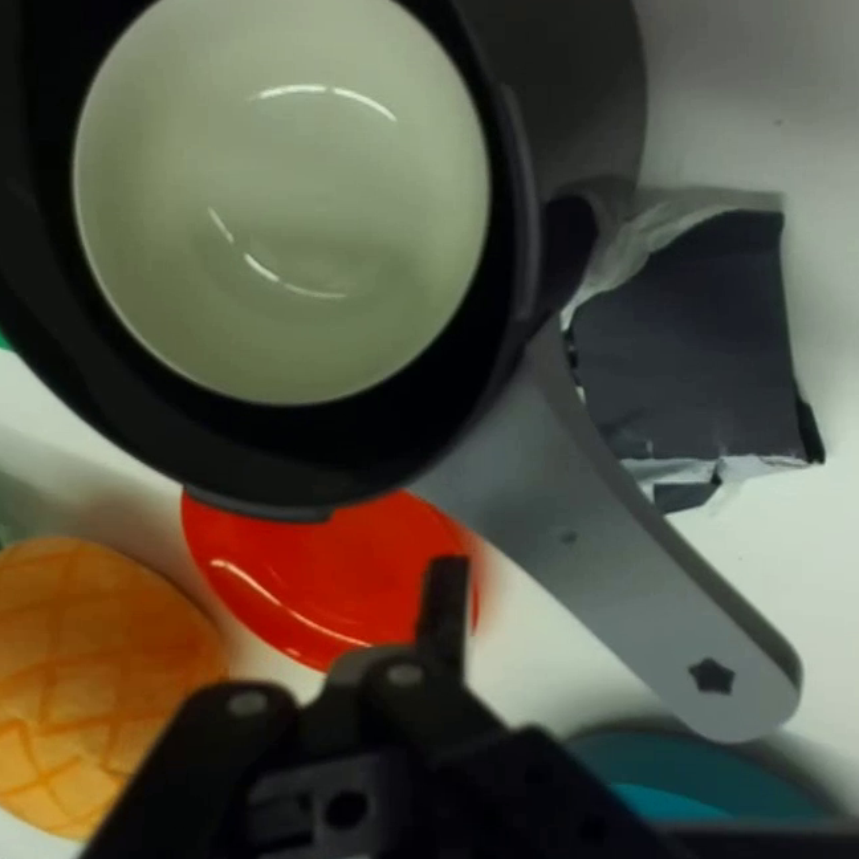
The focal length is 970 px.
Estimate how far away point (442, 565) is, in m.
0.15
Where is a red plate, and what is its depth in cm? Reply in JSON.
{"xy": [316, 581], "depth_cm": 29.6}
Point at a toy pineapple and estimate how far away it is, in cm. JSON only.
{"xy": [62, 647], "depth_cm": 28.4}
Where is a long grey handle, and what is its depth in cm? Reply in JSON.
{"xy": [533, 485], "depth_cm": 15.6}
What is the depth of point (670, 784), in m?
0.26
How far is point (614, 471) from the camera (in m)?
0.15
